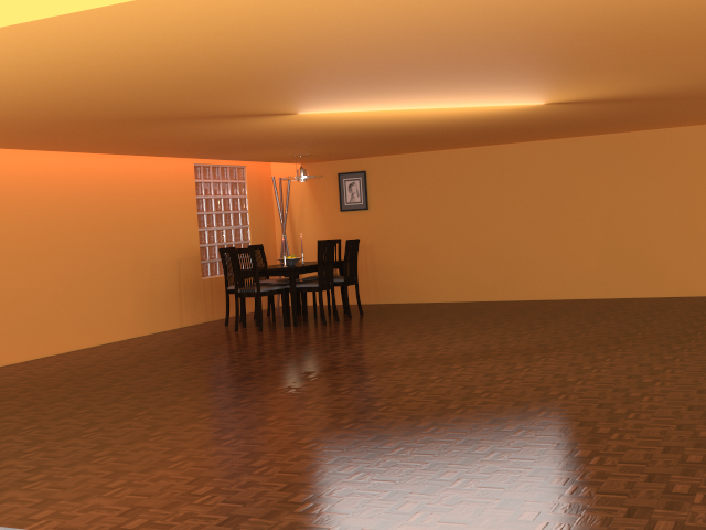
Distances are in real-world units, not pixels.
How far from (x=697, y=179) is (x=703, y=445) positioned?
6495mm

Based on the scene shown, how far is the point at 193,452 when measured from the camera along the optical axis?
14.4 feet

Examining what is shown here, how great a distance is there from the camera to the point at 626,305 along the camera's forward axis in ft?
31.4

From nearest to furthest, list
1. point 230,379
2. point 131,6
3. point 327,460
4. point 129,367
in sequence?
point 131,6, point 327,460, point 230,379, point 129,367

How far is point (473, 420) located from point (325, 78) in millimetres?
1846

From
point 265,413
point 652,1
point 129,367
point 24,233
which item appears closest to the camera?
point 652,1

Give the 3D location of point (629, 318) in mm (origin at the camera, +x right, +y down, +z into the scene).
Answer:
(2363, 458, 8453)

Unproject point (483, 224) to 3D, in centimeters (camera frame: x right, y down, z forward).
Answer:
(145, -45, 1089)

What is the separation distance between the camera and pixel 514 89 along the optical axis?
5953 mm

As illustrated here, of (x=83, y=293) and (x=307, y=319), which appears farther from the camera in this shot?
(x=307, y=319)

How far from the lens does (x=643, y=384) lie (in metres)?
5.35

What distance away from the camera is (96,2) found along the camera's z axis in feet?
10.1

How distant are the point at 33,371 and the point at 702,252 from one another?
21.4ft

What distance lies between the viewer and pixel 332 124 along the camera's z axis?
23.8 ft

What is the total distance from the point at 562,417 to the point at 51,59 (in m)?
2.79

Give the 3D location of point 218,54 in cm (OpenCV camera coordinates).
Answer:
(-56, -87, 405)

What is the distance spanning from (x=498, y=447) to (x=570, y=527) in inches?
42.5

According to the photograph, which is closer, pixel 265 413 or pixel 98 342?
pixel 265 413

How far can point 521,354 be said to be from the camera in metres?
6.73

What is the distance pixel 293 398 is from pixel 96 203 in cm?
418

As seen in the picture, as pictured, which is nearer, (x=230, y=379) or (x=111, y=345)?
(x=230, y=379)

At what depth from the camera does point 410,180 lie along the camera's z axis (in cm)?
1121

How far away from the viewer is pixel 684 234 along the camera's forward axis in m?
10.0
